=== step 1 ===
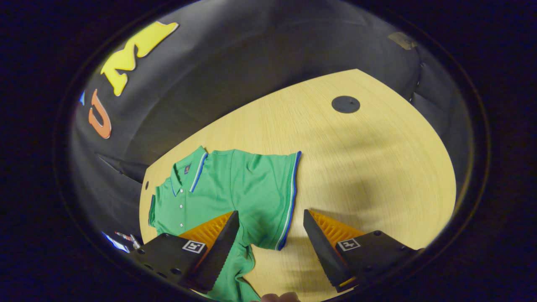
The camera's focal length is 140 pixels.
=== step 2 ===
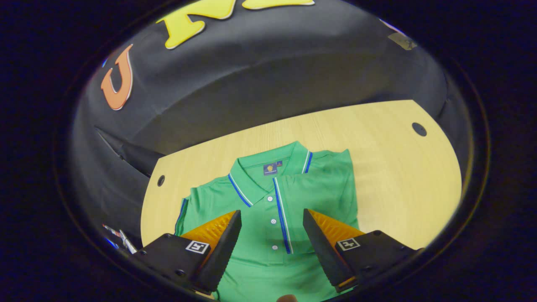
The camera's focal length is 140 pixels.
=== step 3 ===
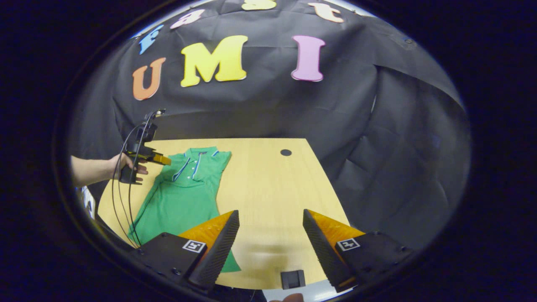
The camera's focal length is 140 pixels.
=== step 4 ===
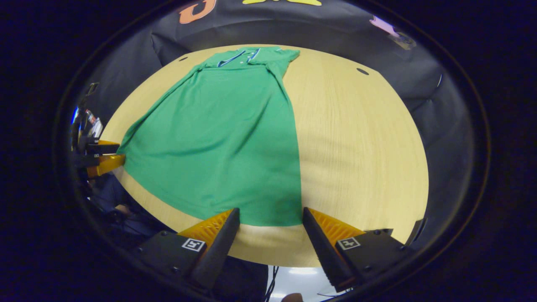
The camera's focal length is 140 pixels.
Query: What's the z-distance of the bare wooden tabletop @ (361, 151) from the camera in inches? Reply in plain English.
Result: About 6.6 inches from the camera.
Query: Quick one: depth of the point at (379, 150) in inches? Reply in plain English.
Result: Close to 6.7 inches.
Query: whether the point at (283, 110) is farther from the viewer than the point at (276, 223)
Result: yes
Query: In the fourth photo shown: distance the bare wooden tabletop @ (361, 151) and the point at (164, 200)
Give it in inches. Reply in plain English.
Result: My estimate is 11.7 inches.
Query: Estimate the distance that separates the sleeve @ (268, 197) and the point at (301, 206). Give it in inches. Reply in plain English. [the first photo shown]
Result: Estimated: 2.0 inches.
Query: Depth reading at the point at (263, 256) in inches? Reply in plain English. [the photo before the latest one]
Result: I'd estimate 9.3 inches.
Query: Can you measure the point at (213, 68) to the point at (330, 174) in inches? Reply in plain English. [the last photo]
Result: The distance is about 16.0 inches.
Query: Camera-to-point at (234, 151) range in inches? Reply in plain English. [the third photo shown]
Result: 24.9 inches from the camera.
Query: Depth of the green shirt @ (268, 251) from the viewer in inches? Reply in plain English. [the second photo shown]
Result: Its depth is about 6.2 inches.
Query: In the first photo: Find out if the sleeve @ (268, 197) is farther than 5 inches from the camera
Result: yes
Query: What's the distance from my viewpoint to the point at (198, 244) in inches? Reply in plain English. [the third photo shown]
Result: 2.4 inches or so.
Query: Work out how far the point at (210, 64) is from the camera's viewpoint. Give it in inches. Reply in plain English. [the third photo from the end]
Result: Its depth is about 8.0 inches.
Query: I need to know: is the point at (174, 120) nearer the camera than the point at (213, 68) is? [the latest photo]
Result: yes
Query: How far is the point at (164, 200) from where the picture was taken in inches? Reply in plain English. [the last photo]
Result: Its depth is about 5.3 inches.
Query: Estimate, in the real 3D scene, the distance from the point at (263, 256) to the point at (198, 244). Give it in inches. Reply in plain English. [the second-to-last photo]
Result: 10.9 inches
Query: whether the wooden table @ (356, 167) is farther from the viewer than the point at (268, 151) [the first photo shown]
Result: no
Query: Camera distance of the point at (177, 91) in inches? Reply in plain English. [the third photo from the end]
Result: Depth: 9.7 inches.
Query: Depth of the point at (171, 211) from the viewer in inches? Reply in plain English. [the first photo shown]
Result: Looks like 9.9 inches.
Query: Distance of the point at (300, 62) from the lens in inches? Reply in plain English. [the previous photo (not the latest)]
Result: Approximately 18.5 inches.
